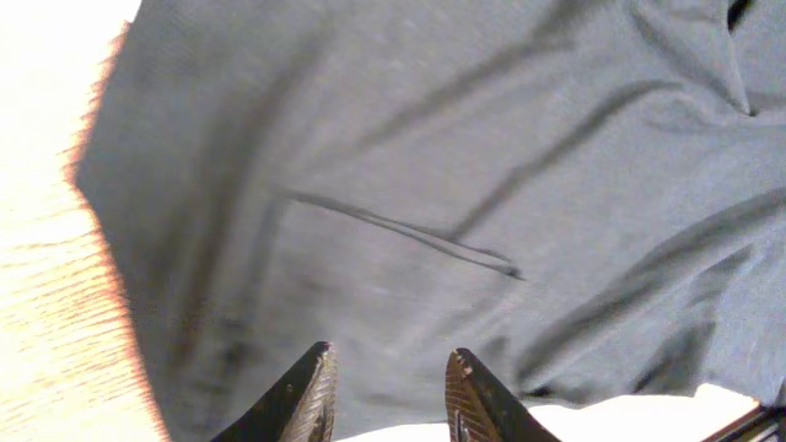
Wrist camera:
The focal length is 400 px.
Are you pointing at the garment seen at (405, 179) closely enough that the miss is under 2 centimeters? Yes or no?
yes
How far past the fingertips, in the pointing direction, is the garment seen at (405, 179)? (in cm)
approx. 14.6 centimeters
